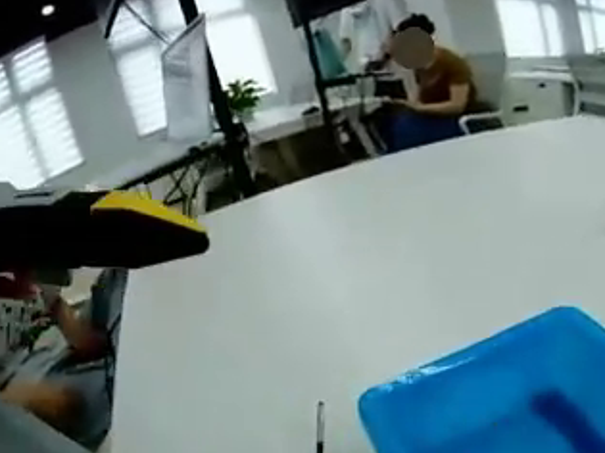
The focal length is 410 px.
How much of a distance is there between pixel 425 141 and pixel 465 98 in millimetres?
299

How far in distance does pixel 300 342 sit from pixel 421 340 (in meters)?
0.088

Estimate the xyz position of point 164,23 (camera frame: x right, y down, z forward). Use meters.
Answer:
(-1.377, -2.127, 3.622)

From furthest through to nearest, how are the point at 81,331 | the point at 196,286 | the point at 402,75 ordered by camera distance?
1. the point at 402,75
2. the point at 81,331
3. the point at 196,286

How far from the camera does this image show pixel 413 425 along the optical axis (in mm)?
157

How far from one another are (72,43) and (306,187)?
4.049 m

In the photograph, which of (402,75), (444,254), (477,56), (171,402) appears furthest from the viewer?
(402,75)

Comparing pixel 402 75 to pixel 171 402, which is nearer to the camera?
pixel 171 402

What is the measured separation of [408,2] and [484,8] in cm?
75.7

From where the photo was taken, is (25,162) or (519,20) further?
(519,20)

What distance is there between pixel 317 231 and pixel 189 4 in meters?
0.619

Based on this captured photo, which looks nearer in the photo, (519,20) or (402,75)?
(402,75)

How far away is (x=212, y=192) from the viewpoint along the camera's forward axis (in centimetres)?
219.7

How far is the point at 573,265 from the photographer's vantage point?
0.950 ft

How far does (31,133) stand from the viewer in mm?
3466

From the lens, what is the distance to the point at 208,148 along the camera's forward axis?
692 mm

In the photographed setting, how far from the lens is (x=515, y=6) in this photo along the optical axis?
4047mm

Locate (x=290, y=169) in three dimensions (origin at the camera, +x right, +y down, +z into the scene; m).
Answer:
(-0.077, -0.384, 2.723)

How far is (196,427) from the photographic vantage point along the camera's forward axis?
8.97 inches

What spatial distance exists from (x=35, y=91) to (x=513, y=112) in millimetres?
4437

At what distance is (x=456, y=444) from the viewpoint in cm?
16.4

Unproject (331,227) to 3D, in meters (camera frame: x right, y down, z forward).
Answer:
(0.034, 0.001, 0.483)

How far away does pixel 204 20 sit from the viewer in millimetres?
666
